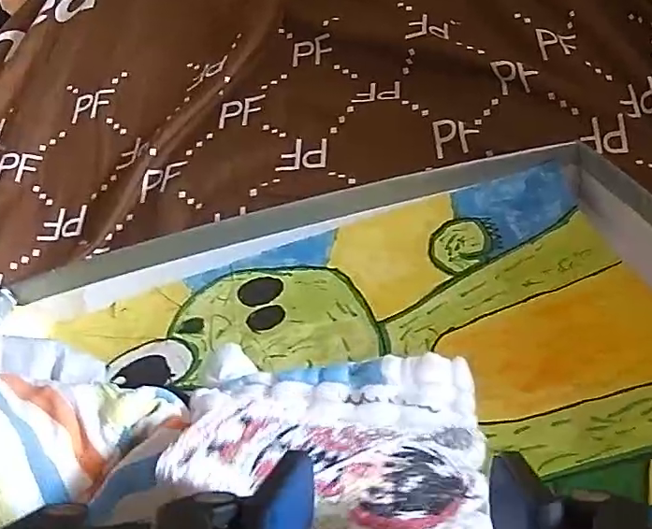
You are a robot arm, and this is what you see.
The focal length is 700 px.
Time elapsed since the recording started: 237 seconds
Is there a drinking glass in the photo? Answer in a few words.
No, there isn't one.
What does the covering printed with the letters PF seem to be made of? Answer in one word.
Fabric
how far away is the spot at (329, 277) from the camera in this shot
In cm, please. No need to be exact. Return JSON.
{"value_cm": 37}
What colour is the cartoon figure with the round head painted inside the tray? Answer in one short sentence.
The cartoon figure is green.
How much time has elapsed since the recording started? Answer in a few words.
237 seconds
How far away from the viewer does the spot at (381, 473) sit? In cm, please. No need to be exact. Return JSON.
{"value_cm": 20}
